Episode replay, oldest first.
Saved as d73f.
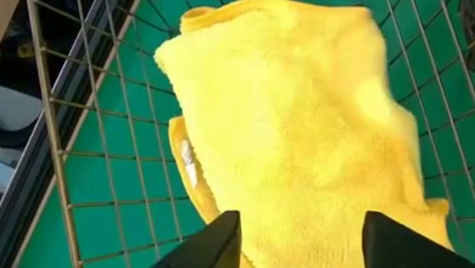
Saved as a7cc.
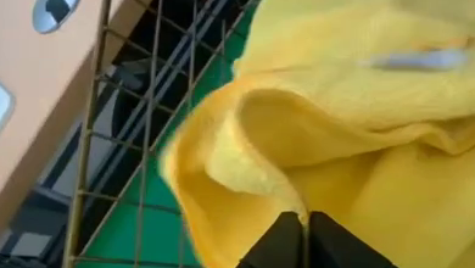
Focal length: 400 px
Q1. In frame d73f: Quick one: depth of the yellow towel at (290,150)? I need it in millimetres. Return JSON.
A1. {"estimate_mm": 285}

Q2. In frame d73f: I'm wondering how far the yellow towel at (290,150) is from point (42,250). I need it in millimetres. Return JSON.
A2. {"estimate_mm": 230}

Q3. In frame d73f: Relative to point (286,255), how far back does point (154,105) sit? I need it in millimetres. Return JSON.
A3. {"estimate_mm": 79}

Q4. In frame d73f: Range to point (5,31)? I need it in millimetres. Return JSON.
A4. {"estimate_mm": 376}

